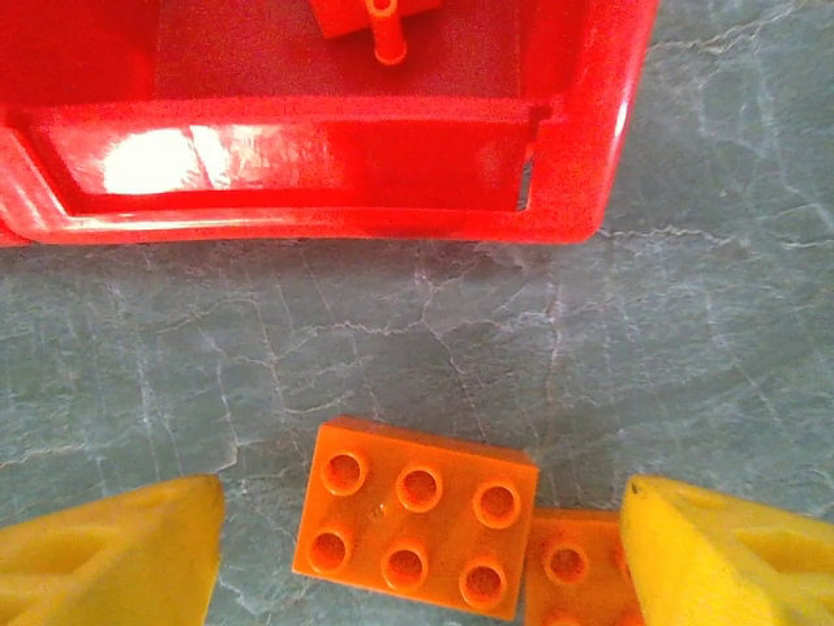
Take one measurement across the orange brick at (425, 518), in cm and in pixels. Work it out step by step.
True size ≈ 4.7 cm
Opposite edges: (305, 495), (526, 538)
Size in the image = √((526 − 305)² + (538 − 495)²) = 225 px
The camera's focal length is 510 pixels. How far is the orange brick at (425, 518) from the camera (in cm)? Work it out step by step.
Distance = focal length × true size ÷ size in the image = 510 × 4.7 ÷ 225 = 10.7 cm
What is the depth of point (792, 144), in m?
0.128
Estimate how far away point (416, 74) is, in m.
0.133
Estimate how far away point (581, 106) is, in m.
0.081
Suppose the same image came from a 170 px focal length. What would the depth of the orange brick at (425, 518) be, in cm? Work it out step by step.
Distance = focal length × true size ÷ size in the image = 170 × 4.7 ÷ 225 = 3.6 cm
